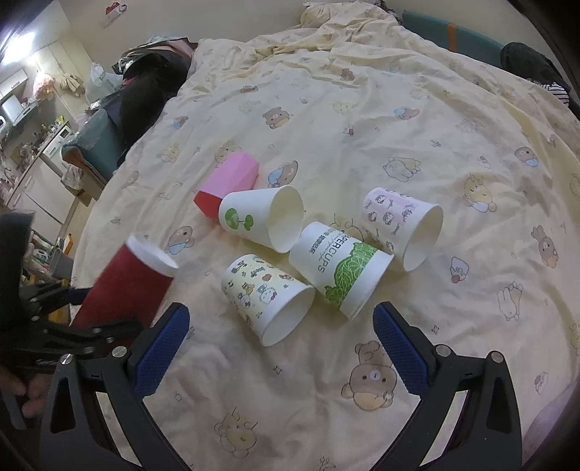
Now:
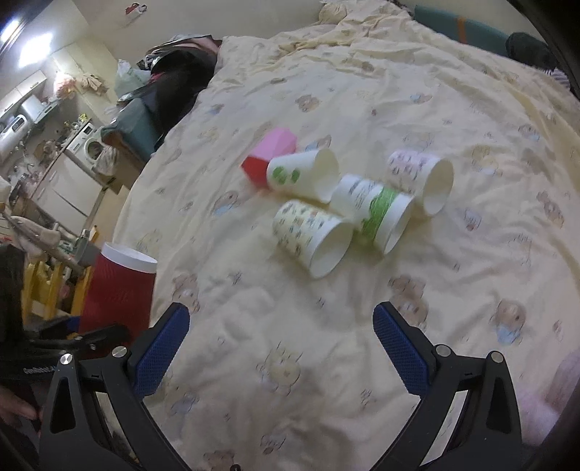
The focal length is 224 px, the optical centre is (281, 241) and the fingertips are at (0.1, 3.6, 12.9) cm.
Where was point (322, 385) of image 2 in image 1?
[281, 450]
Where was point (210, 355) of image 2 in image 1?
[169, 411]
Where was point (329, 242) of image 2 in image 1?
[284, 313]
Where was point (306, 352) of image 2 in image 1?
[262, 421]
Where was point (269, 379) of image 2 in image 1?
[227, 441]
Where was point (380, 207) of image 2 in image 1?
[348, 273]
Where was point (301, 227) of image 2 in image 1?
[250, 296]
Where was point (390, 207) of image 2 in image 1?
[362, 274]
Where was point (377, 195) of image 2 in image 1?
[345, 256]
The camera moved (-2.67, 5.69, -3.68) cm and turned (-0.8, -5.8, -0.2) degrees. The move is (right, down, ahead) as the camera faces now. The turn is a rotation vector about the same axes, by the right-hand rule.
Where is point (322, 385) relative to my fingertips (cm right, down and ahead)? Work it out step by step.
Same point in image 1: (281, 450)
Lens distortion: too large to triangulate
Estimated depth ≈ 18.0 cm
Right of the camera ≈ 4.0 cm
Down from the camera ≈ 13.9 cm
Offset = (right, down, depth) − fingertips = (4.0, 13.9, 18.0) − (0.1, 3.6, 12.9) = (3.9, 10.3, 5.1) cm
Between the fingers? no
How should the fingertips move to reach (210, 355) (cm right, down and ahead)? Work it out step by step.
Same point in image 1: (169, 411)
Lens distortion: too large to triangulate
Estimated depth ≈ 22.9 cm
Right of the camera ≈ -8.3 cm
Down from the camera ≈ 13.5 cm
Offset = (right, down, depth) − fingertips = (-8.3, 13.5, 22.9) − (0.1, 3.6, 12.9) = (-8.4, 9.9, 10.0) cm
Between the fingers? no
